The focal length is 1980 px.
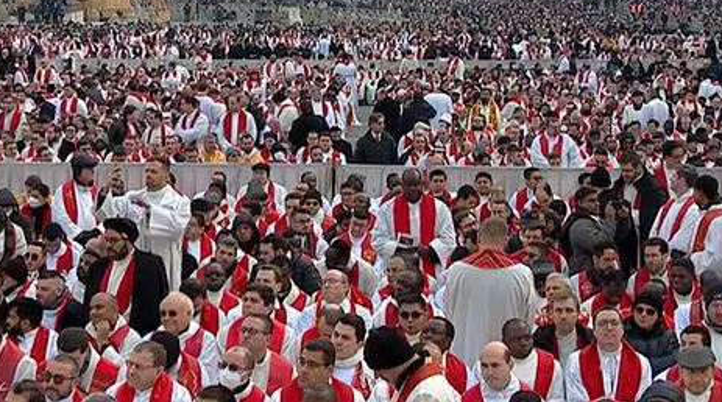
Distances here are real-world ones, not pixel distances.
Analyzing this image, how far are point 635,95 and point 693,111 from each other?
335cm

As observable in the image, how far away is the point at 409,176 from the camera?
14.3m

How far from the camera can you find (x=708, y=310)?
34.3 feet

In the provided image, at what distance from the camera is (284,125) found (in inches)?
930

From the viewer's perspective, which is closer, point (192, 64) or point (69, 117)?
point (69, 117)

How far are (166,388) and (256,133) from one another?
47.4 feet

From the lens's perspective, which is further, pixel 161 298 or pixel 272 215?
pixel 272 215

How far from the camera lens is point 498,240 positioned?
10995 mm

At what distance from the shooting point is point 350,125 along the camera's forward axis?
93.8 feet

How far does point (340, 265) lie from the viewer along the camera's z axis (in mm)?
12299

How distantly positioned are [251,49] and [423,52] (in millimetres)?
3647

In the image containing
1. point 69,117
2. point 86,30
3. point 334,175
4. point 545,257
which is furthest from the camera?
point 86,30

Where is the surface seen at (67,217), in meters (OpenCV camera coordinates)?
(-2.24, 0.12, 15.17)

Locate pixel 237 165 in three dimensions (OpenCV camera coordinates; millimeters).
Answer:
(-1164, -332, 18749)

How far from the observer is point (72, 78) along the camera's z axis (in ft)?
92.7

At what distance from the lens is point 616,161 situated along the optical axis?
19.0 meters

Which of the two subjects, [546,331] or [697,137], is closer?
[546,331]

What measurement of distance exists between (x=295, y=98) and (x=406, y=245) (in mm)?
11068

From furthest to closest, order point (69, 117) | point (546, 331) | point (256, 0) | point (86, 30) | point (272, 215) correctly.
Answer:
point (256, 0), point (86, 30), point (69, 117), point (272, 215), point (546, 331)

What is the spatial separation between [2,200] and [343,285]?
439 cm

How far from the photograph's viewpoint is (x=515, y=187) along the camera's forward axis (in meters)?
18.7

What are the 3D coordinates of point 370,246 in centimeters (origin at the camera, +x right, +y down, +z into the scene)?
(7, 33, 1431)

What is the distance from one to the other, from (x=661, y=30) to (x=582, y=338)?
1439 inches
